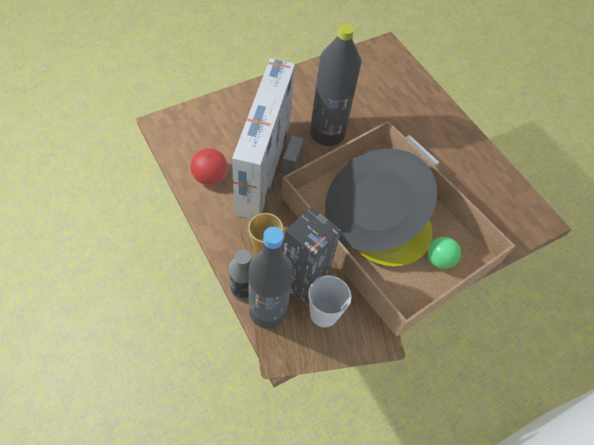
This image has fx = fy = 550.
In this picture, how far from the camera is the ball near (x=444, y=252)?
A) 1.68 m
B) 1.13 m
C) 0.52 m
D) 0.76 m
B) 1.13 m
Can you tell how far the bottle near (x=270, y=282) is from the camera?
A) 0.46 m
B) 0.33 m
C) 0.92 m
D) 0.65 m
C) 0.92 m
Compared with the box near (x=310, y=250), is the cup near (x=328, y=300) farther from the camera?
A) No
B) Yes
B) Yes
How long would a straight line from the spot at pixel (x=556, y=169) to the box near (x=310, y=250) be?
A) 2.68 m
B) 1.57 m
B) 1.57 m
